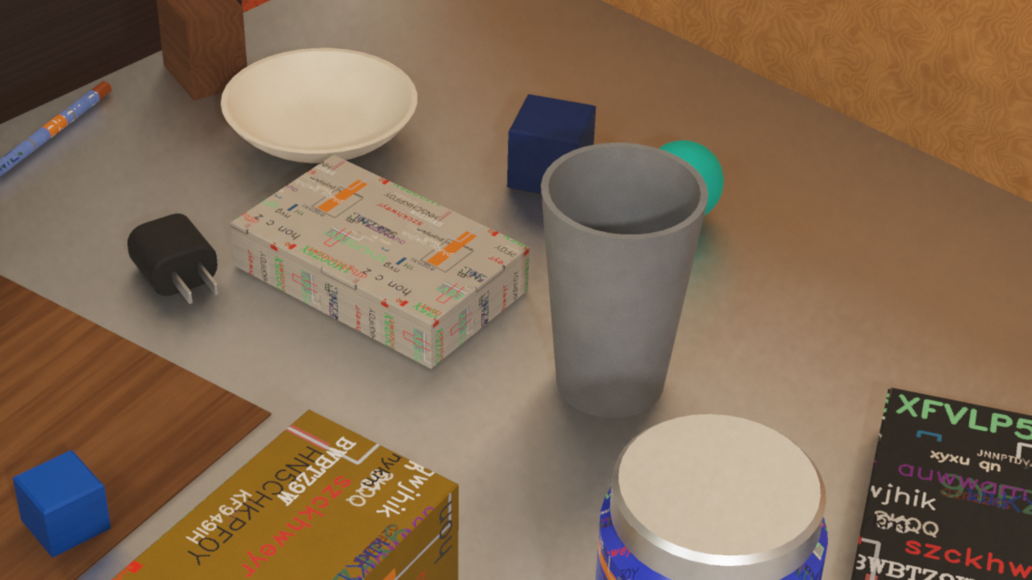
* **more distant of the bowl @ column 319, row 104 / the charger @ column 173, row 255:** bowl
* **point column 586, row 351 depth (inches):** 30.1
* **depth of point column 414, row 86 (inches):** 37.5
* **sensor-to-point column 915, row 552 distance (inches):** 27.5
